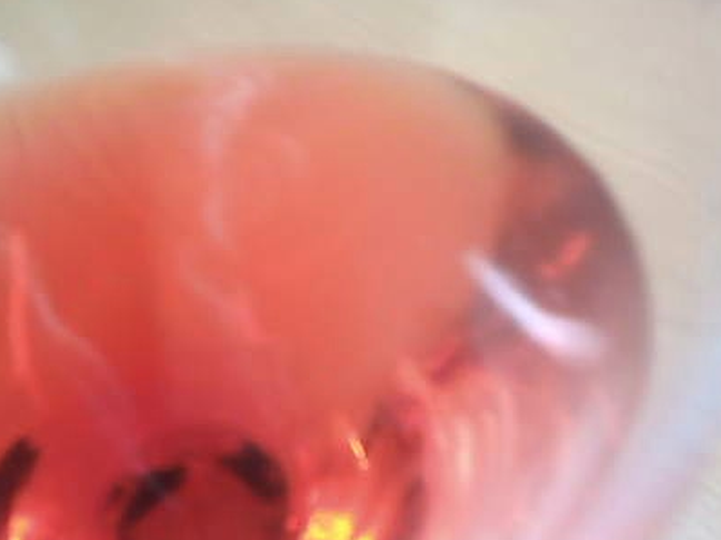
Give the depth of the spot at pixel [421, 8] relative to the camera. Reply in plain English.
46.5 cm, roughly.
I need to know which is nearer the camera, the spot at pixel [605, 359] or the spot at pixel [502, 31]. Reply in plain English.
It's the spot at pixel [605, 359].
Tell me how far it is between the spot at pixel [605, 359] and the spot at pixel [522, 466]. Reply in plain English.
Around 4.6 cm.
Looking at this photo, would you say the spot at pixel [55, 13] is nearer to the camera than the spot at pixel [522, 466]?
No
How far away from the viewer does the spot at pixel [82, 28] sit? Reply in plain English.
It's roughly 47.8 cm from the lens.
